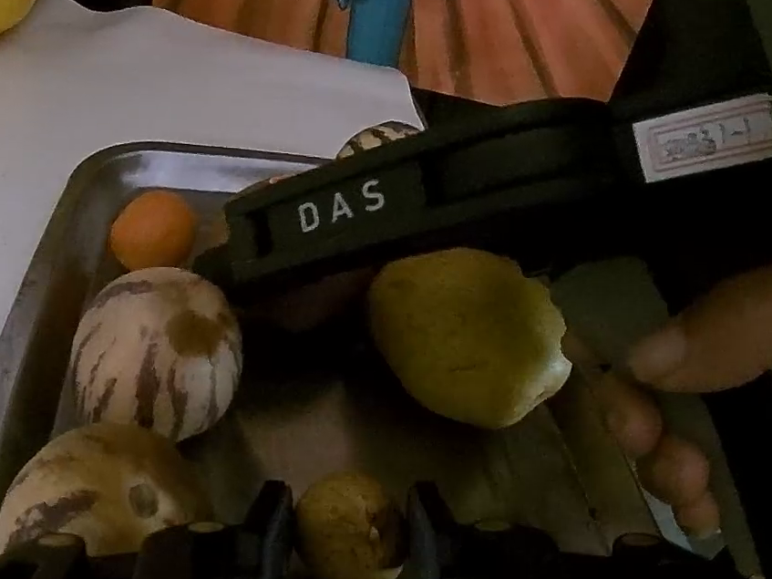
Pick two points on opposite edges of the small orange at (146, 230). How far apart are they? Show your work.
Physical span ~ 3.3 cm
Opposite edges: (110, 234), (198, 225)
Span in the image = sqrt((198 - 110)**2 + (234 - 225)**2) = 88 px
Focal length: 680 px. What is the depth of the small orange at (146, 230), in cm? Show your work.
Distance = focal length * physical span / span in the image = 680 * 3.3 / 88 = 25.5 cm
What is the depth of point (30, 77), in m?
0.37
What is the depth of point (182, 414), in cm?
17.4
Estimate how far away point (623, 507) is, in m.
0.20
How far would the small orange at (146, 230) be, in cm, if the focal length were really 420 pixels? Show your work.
Distance = focal length * physical span / span in the image = 420 * 3.3 / 88 = 15.8 cm
